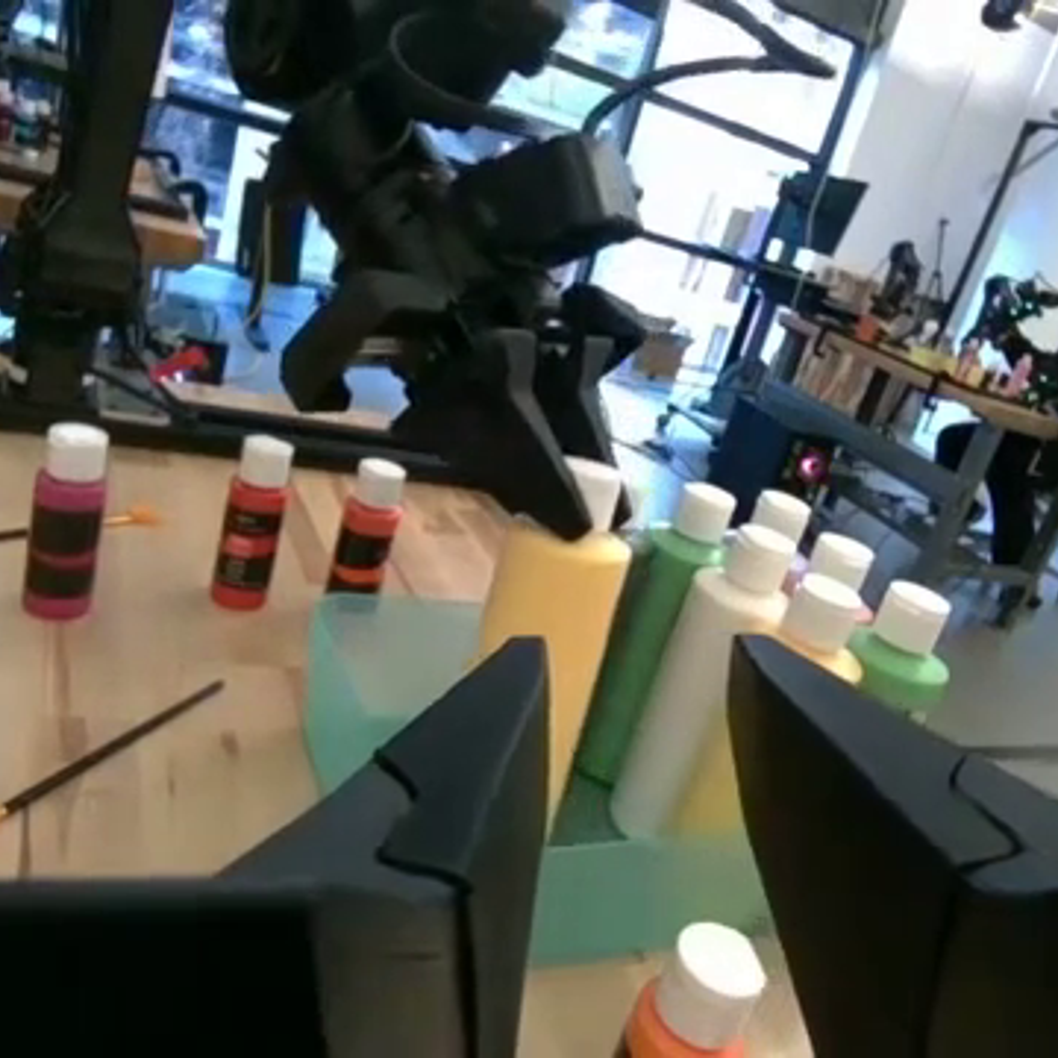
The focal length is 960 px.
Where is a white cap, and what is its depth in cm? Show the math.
Position in the image: (712, 980)
Opposite edges: (664, 964), (753, 1009)
Size in the image = sqrt((753 - 664)^2 + (1009 - 964)^2) = 100 px
Physical size: about 2.7 cm
Depth = focal length * physical size / size in the image = 960 * 2.7 / 100 = 25.9 cm
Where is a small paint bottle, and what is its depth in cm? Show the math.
Position in the image: (74, 489)
Opposite edges: (54, 617), (78, 424)
Size in the image = sqrt((78 - 54)^2 + (617 - 424)^2) = 194 px
Physical size: about 10.2 cm
Depth = focal length * physical size / size in the image = 960 * 10.2 / 194 = 50.5 cm
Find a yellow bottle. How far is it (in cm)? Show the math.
Position in the image: (556, 586)
Opposite edges: (483, 613), (604, 647)
Size in the image = sqrt((604 - 483)^2 + (647 - 613)^2) = 126 px
Physical size: about 4.8 cm
Depth = focal length * physical size / size in the image = 960 * 4.8 / 126 = 36.6 cm
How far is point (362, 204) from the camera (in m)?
0.368
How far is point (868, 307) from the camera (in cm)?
357.8
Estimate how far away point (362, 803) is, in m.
0.067
